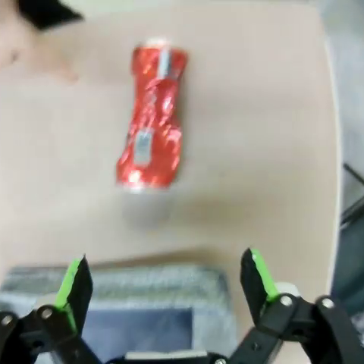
camera-to-spot at (x=63, y=255) distance: 28.8 centimetres
nearest to cam (the spot at (x=315, y=227)|the red can at (x=152, y=125)): the red can at (x=152, y=125)
depth at the spot at (x=168, y=206): 27.7 centimetres
depth to the spot at (x=305, y=119): 26.3 centimetres
distance camera to the spot at (x=209, y=223): 27.8 centimetres
